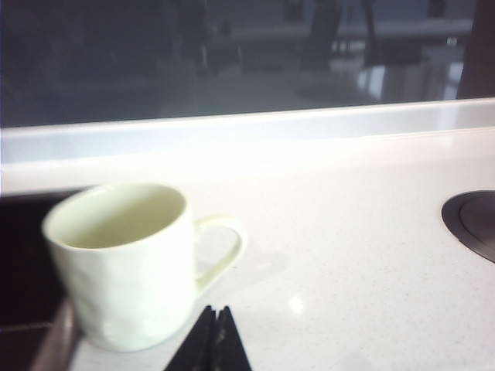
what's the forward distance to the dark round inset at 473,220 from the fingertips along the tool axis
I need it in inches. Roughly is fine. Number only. 10
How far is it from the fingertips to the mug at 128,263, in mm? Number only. 131
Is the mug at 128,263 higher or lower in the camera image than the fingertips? higher
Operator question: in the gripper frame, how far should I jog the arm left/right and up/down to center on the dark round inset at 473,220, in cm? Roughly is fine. right by 24 and down by 15
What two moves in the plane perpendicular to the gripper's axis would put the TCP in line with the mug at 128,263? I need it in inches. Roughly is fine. left by 3 and down by 3
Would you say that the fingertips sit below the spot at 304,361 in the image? no
